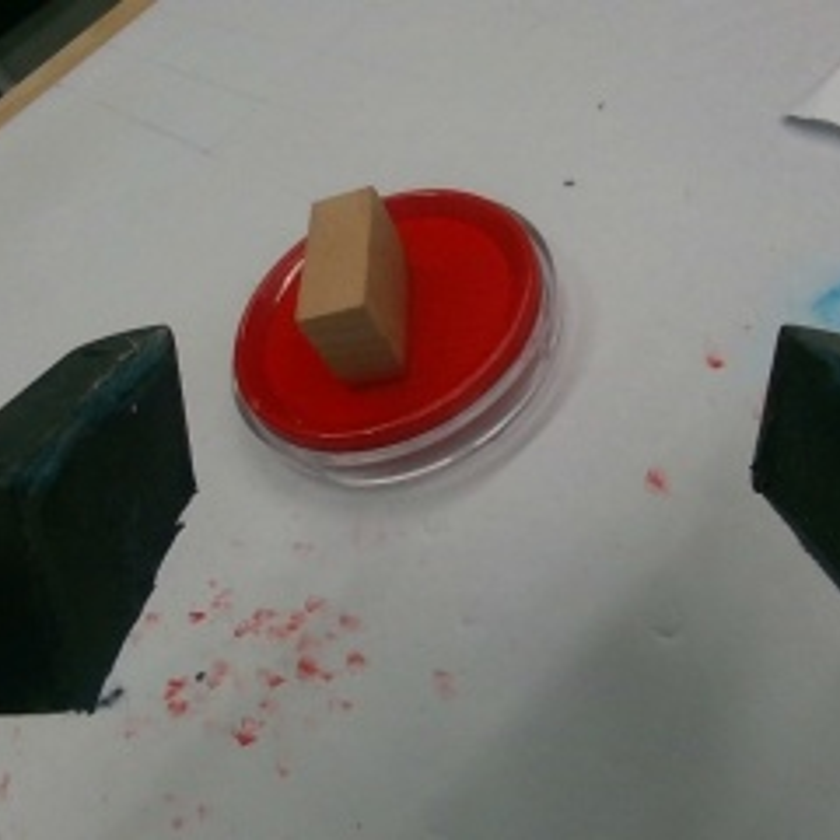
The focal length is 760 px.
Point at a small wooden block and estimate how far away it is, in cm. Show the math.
Position in the image: (355, 274)
Opposite edges: (351, 194), (351, 383)
Apparent span = 383 - 194 = 189 px
Actual span: about 4.0 cm
Depth = focal length * actual span / apparent span = 760 * 4.0 / 189 = 16.1 cm
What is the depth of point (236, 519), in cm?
17.5
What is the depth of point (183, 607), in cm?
16.7
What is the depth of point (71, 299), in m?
0.253
